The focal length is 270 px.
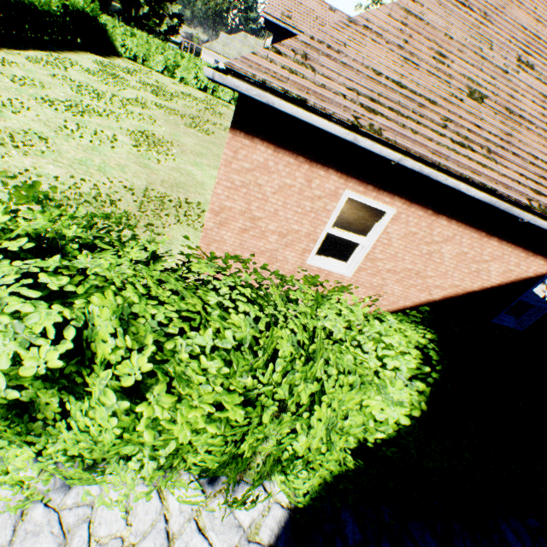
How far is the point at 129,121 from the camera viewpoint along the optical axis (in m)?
11.5

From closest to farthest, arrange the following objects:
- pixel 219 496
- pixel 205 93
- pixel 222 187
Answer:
pixel 219 496 < pixel 222 187 < pixel 205 93

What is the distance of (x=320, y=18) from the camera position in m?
12.1

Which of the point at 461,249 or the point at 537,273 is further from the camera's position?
the point at 537,273

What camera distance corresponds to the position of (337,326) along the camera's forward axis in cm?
237

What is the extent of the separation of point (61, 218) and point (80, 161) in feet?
22.0

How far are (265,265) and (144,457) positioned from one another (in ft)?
5.69

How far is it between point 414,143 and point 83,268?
4.64 metres

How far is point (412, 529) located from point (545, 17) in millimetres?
10819

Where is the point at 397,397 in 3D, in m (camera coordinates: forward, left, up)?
(1.88, -0.85, -0.85)

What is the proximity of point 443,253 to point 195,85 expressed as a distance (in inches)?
1169

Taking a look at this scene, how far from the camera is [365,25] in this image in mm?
4383

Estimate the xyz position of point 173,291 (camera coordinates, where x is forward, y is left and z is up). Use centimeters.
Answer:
(276, 101, -19)

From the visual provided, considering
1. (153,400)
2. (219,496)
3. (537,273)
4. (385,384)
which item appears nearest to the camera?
(153,400)

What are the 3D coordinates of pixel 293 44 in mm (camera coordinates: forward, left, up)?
(3811, -280, 3185)

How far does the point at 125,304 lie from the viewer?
5.16 ft

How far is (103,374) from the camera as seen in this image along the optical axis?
1442 mm

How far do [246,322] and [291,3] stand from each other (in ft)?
50.7

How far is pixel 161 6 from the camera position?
59094mm

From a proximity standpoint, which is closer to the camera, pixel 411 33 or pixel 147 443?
pixel 147 443

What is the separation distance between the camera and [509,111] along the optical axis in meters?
5.12

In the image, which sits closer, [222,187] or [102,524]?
[102,524]

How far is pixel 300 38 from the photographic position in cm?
388
